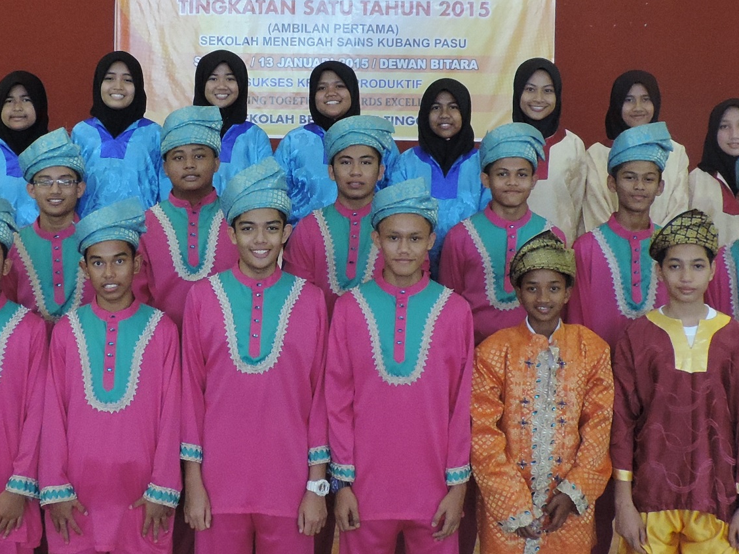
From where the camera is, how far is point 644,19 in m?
5.23

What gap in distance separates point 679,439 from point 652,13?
9.84 ft

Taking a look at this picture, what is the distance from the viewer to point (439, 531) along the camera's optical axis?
2.68 meters

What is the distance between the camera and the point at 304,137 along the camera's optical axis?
146 inches

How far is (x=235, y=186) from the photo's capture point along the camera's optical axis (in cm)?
274

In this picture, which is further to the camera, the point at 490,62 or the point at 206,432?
the point at 490,62

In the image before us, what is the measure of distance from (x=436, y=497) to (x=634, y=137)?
1266mm

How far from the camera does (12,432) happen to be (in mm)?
2626

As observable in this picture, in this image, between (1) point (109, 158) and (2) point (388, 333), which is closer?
(2) point (388, 333)

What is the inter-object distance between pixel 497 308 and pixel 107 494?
125 cm

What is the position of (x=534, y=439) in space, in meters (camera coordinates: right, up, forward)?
(0.41, -0.41, 2.73)

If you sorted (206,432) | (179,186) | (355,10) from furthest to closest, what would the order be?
1. (355,10)
2. (179,186)
3. (206,432)

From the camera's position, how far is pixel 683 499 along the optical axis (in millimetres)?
2778

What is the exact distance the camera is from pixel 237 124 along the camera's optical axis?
3752 millimetres

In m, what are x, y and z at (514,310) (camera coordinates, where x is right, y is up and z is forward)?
(0.42, -0.10, 3.13)

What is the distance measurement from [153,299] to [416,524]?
1.02 m

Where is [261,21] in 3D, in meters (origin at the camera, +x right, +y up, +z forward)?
(-0.50, 1.18, 4.90)

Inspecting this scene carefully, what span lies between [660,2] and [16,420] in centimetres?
383

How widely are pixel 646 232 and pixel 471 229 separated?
510mm

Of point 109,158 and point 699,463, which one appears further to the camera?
point 109,158

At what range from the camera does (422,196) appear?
2746 mm

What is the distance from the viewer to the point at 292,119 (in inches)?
197

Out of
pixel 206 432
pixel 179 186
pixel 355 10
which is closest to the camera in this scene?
pixel 206 432
